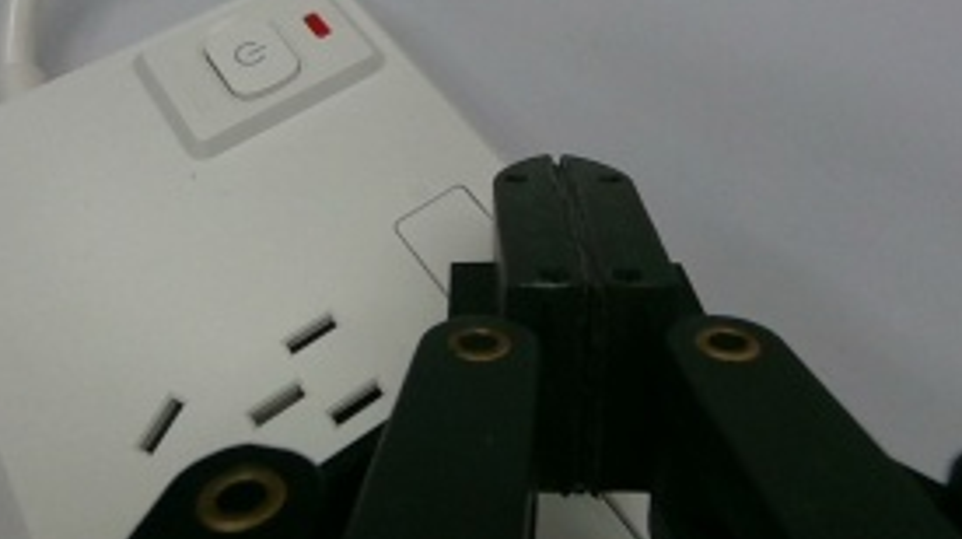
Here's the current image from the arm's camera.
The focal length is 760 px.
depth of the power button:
136 mm
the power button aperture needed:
12 mm
